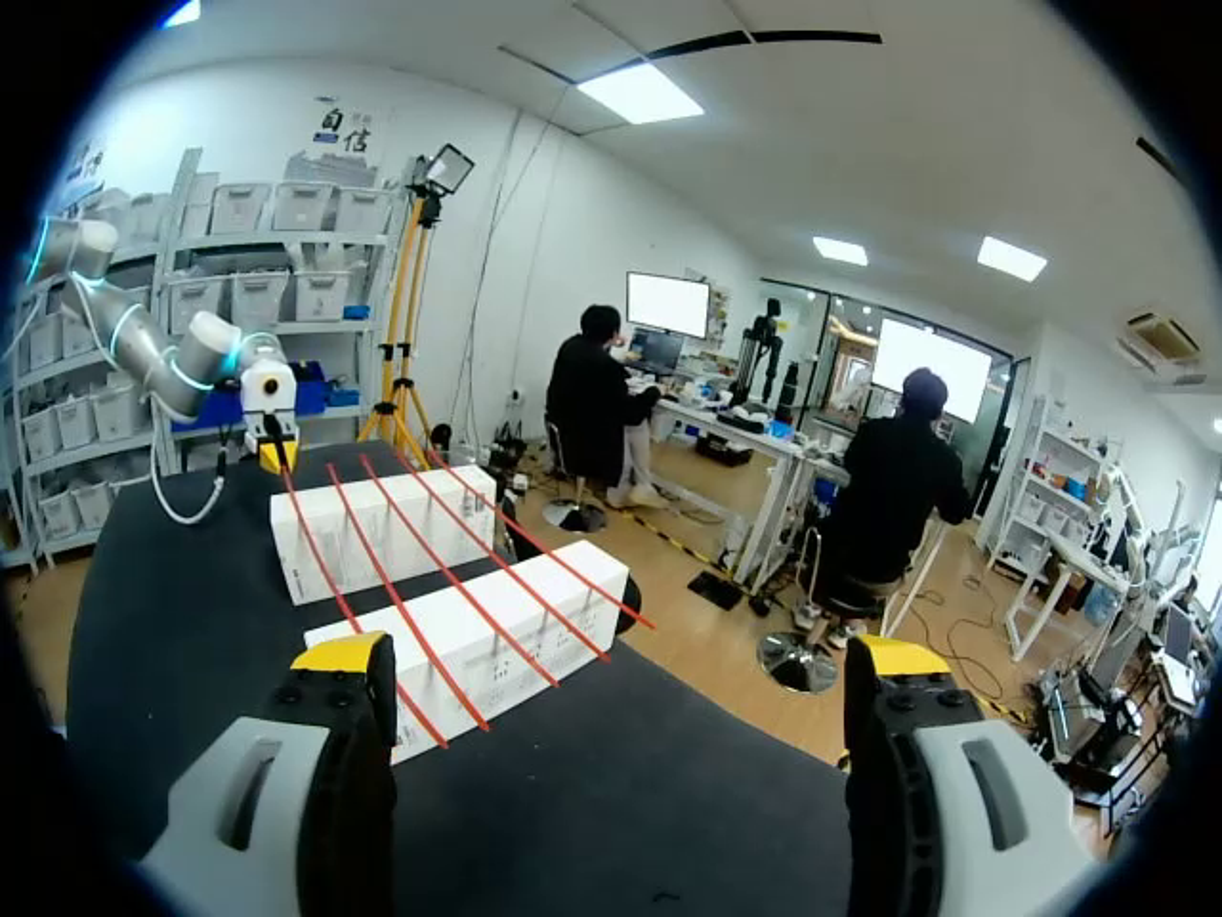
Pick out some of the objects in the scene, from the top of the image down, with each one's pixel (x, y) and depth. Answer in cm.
1. white storage bin: [359, 211]; 128.6 cm
2. white storage bin: [319, 295]; 126.9 cm
3. computer monitor: [680, 306]; 232.0 cm
4. white box: [398, 551]; 40.3 cm
5. white box: [489, 671]; 26.1 cm

